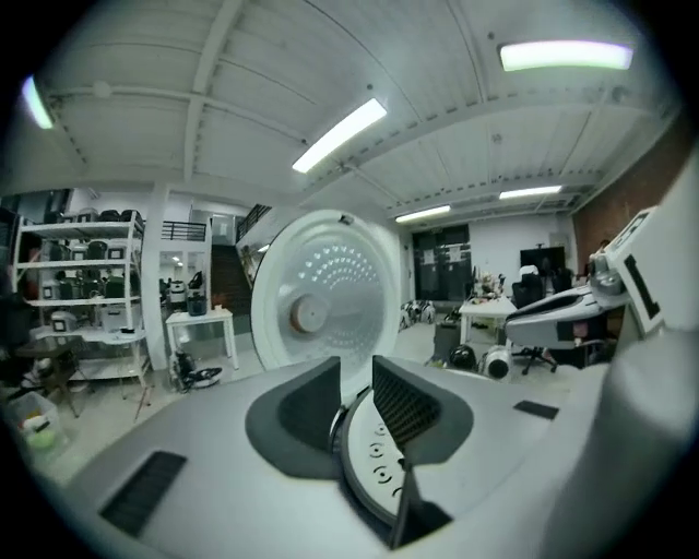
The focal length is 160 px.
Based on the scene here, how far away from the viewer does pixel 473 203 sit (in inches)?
124.84

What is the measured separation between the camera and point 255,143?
153.5 cm

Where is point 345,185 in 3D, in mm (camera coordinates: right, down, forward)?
(-133, -1698, 2795)

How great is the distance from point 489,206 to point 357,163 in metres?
3.197

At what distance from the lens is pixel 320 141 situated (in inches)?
50.67

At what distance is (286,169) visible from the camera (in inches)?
85.86

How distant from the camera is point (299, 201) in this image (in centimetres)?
297.6

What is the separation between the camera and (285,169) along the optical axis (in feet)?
7.152

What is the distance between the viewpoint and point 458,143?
1627mm

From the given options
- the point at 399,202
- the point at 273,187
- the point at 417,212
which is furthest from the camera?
the point at 399,202

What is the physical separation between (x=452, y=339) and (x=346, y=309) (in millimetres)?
2049

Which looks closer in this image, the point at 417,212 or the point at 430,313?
the point at 417,212

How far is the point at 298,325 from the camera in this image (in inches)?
6.67

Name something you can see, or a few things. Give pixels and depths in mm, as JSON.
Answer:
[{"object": "lid", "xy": [322, 294], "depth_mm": 205}]

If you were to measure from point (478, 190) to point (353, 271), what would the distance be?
3.798 metres

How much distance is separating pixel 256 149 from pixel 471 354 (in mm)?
3481

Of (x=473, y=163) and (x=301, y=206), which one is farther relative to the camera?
(x=301, y=206)

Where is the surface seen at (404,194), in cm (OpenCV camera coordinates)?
(109.8, -175.5, 320.6)
